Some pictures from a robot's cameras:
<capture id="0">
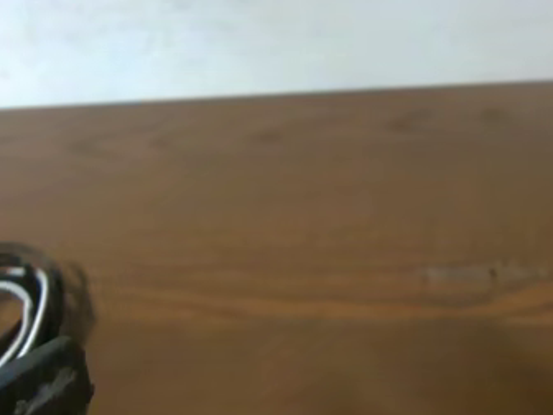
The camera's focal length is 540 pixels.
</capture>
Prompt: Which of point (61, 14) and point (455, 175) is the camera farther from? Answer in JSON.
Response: {"answer": "point (61, 14)"}

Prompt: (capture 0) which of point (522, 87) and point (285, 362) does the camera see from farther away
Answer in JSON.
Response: {"answer": "point (522, 87)"}

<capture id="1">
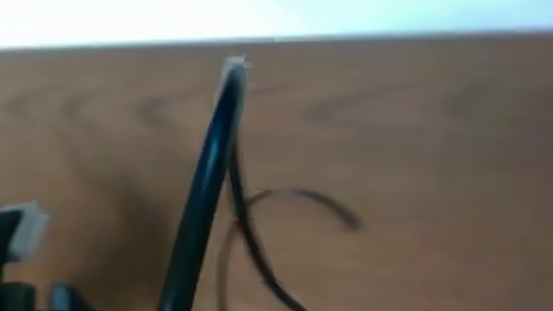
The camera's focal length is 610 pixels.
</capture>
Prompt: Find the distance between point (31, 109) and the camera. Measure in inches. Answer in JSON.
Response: {"answer_in": 30.4}

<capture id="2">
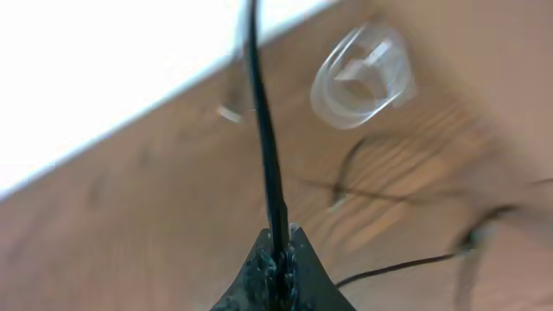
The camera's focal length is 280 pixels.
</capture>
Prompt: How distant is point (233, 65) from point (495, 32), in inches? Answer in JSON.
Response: {"answer_in": 13.7}

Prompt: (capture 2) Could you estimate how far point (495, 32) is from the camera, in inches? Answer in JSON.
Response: {"answer_in": 13.2}

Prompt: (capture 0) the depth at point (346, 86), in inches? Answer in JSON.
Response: {"answer_in": 23.6}

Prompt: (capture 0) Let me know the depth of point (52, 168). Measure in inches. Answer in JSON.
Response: {"answer_in": 21.5}

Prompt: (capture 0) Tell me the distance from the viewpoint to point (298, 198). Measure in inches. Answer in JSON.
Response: {"answer_in": 17.2}

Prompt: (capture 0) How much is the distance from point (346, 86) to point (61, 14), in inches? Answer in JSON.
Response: {"answer_in": 12.8}

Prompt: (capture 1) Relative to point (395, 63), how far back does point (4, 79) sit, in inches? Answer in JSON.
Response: {"answer_in": 5.2}

